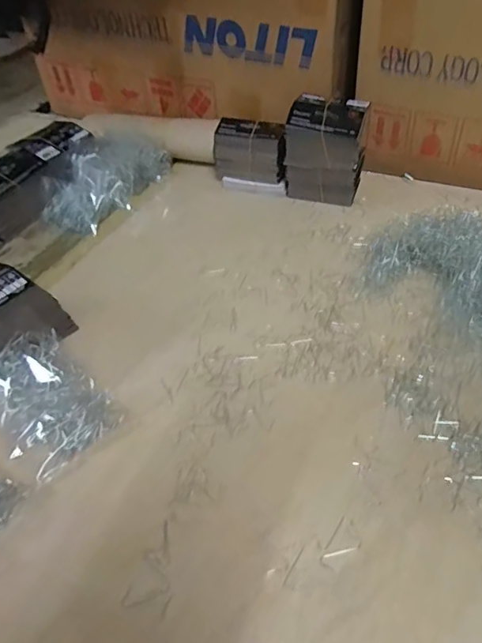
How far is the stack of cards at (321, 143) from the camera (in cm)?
71.9
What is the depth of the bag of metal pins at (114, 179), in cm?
74.5
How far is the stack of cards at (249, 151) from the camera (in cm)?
76.0
